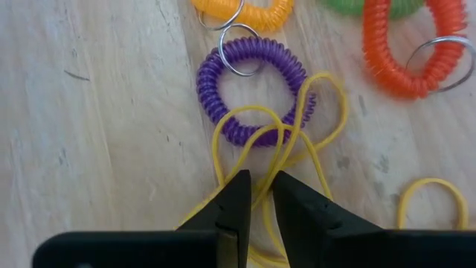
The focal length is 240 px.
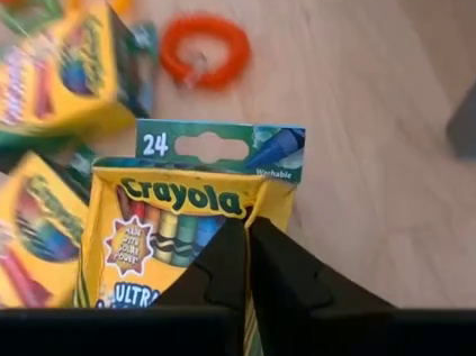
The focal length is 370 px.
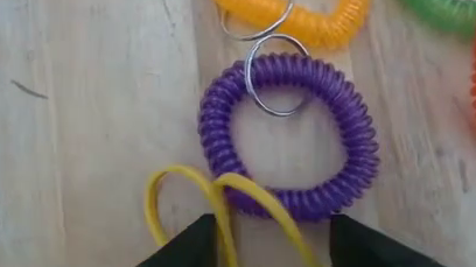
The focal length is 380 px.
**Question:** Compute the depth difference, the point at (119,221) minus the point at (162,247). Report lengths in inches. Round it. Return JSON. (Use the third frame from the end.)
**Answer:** {"estimate_in": 3}

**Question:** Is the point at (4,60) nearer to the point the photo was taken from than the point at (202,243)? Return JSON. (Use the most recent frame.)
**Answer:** {"estimate": false}

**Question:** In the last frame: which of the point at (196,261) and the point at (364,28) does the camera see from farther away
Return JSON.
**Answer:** {"estimate": "point at (364,28)"}

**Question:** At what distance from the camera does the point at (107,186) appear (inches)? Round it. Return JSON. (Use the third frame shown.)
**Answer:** {"estimate_in": 5}

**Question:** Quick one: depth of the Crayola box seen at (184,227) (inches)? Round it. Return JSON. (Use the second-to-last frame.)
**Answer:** {"estimate_in": 5}

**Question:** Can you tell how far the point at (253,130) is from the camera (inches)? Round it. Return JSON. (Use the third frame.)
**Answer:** {"estimate_in": 5}

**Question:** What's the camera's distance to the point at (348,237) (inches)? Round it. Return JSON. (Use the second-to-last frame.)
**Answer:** {"estimate_in": 7}

